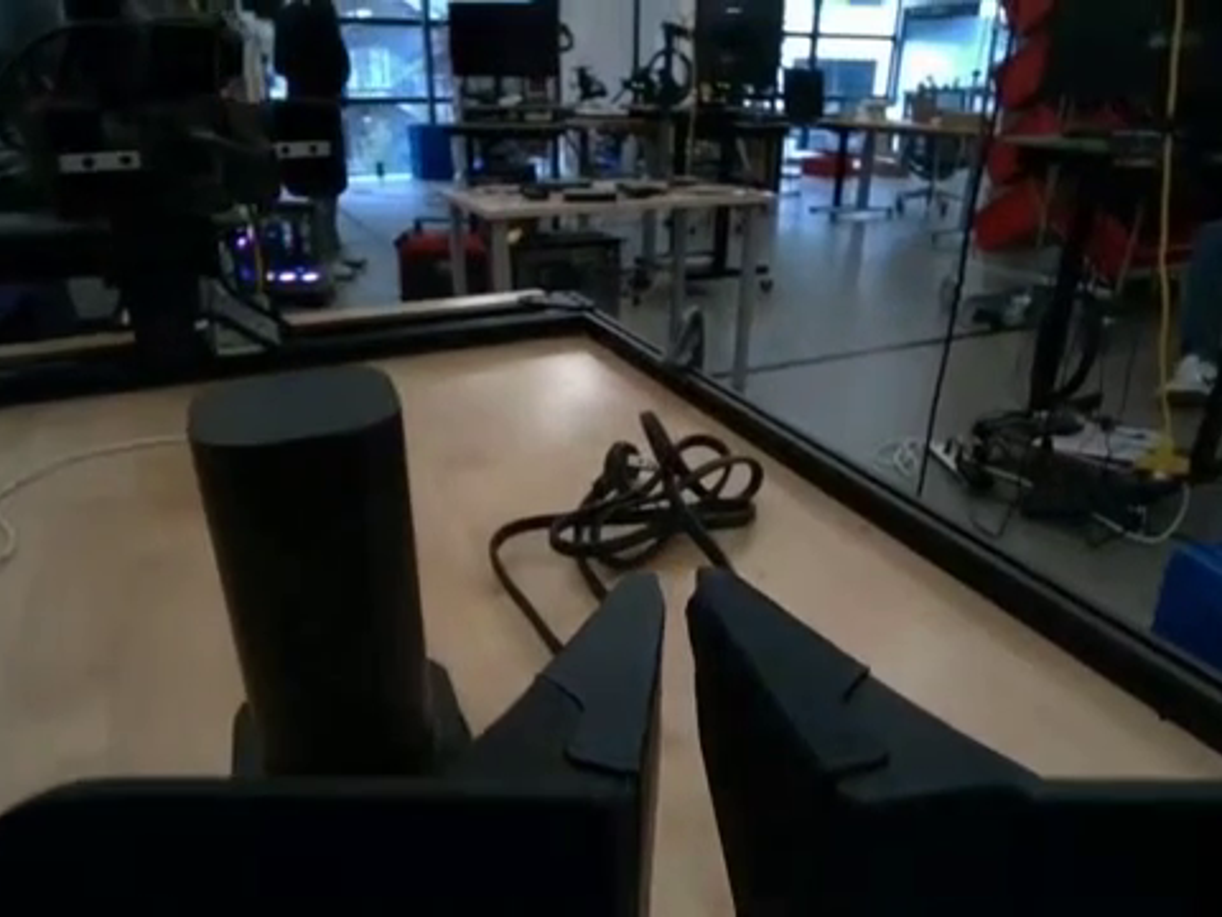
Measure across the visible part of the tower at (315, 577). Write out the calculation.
True size: about 5.6 cm
Edge pixels: (221, 590), (416, 564)
Size in the image = sqrt((416 - 221)^2 + (590 - 564)^2) = 197 px
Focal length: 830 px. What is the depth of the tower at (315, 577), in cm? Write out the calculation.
Distance from the camera = focal length * true size / size in the image = 830 * 5.6 / 197 = 23.6 cm
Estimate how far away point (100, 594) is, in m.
0.40
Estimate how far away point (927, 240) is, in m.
5.29
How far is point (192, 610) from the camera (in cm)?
39.5
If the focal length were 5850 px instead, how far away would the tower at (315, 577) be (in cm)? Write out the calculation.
Distance from the camera = focal length * true size / size in the image = 5850 * 5.6 / 197 = 166.3 cm
